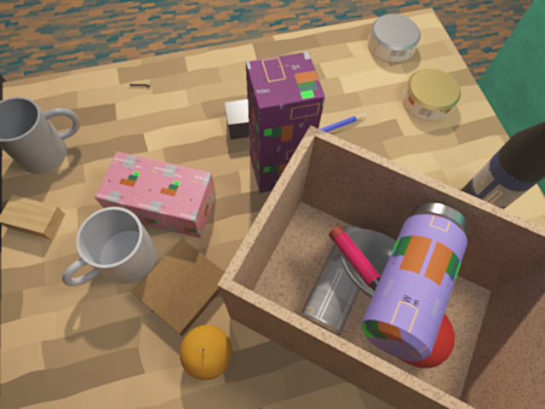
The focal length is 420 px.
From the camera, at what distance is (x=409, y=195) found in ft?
1.509

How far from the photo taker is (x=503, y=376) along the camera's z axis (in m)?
0.426

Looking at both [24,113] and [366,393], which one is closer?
[366,393]

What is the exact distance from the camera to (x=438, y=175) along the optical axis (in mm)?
630

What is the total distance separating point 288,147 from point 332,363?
0.253 m

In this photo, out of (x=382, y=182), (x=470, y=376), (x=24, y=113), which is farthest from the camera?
(x=24, y=113)

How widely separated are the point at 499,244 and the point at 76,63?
5.018 ft

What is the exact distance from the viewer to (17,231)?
575 millimetres

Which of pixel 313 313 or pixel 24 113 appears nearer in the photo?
pixel 313 313

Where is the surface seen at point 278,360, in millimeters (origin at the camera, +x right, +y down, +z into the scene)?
(8, 193, 512)

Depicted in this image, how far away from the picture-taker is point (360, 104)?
0.683m

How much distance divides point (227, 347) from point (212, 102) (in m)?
0.388

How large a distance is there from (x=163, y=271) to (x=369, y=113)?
40.4 cm

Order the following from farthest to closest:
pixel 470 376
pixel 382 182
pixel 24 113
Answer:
pixel 24 113 → pixel 470 376 → pixel 382 182

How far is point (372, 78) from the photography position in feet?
2.320

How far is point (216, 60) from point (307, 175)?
313 millimetres

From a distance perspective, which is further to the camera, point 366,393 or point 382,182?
point 366,393

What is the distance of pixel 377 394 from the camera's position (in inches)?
18.66

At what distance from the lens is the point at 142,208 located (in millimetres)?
526

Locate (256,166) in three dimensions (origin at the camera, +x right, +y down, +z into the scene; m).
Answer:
(-0.022, -0.052, 0.569)

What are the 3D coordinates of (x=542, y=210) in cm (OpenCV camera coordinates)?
(39.5, 0.9, 60.9)

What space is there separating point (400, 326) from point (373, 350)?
0.182 metres

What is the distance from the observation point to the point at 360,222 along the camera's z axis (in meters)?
0.569
